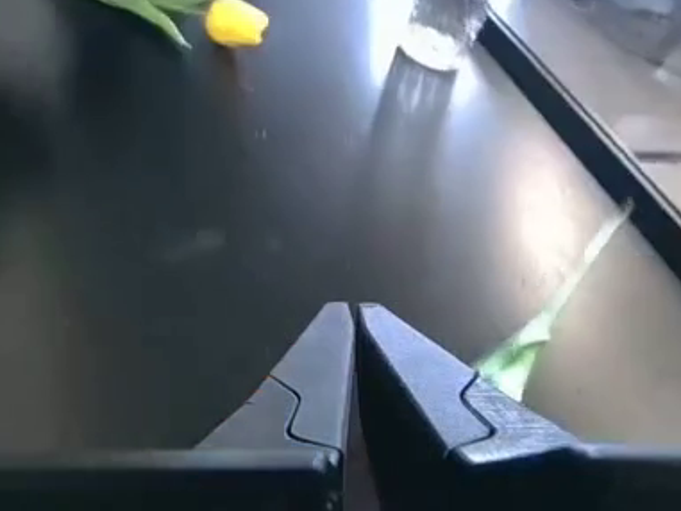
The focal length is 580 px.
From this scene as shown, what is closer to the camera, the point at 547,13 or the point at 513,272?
the point at 513,272

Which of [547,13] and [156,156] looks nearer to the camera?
[156,156]

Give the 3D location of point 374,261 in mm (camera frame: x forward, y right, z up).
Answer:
(343, 19, -3)

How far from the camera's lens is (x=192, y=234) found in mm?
315

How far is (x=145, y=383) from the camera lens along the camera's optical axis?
0.254 m

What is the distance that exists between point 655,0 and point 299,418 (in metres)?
3.816

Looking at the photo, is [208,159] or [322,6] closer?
[208,159]

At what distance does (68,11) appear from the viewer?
417 millimetres

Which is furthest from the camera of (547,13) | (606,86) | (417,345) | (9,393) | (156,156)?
(547,13)

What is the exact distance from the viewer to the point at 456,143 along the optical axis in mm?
450

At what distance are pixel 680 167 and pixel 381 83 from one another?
87.83 inches

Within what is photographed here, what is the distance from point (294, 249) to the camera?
0.331 m

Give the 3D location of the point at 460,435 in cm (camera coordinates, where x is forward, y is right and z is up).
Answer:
(6.3, 1.3, -1.9)

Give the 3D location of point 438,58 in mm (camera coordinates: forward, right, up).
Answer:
(508, 86, 174)

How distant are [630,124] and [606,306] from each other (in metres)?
2.348

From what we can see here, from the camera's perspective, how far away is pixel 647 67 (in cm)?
285.9

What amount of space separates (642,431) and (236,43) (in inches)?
14.64

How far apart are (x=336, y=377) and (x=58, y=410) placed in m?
0.204

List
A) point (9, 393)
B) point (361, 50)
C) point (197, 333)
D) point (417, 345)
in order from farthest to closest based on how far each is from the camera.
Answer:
point (361, 50)
point (197, 333)
point (9, 393)
point (417, 345)

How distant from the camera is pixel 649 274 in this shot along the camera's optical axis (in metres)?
0.415

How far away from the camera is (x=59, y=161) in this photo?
0.320m

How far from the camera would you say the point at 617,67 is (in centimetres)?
275.9

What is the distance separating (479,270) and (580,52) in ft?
9.137
